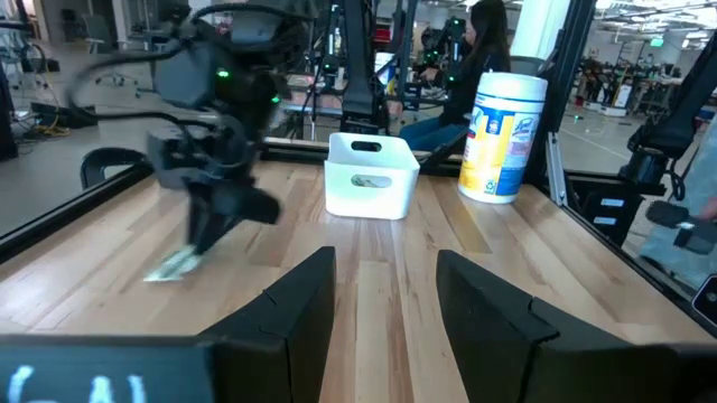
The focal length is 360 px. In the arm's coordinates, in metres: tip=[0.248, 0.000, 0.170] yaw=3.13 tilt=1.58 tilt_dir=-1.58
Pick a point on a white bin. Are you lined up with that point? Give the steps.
White bin: pixel (389, 175)
Where the gripper would land if it went straight down: below the picture
Error right in the picture ≈ 0.034 m
Error up in the picture ≈ 0.400 m
Picture right, in the arm's axes = (cos(yaw), sin(yaw)) = (cos(3.13), sin(3.13)) = (-1.000, 0.012)
Picture up, in the arm's axes = (-sin(yaw), cos(yaw)) = (-0.012, -1.000)
Move = error right × picture right + error up × picture up = 0.034 × (-1.000, 0.012) + 0.400 × (-0.012, -1.000) = (-0.039, -0.400) m
New position = tip + move = (0.248, 0.000) + (-0.039, -0.400) = (0.209, -0.400) m
Length of the move = √((-0.039)² + (-0.400)²) = 0.402 m
Lined up (within 0.02 m)? 0.402 ≥ 0.02, so no
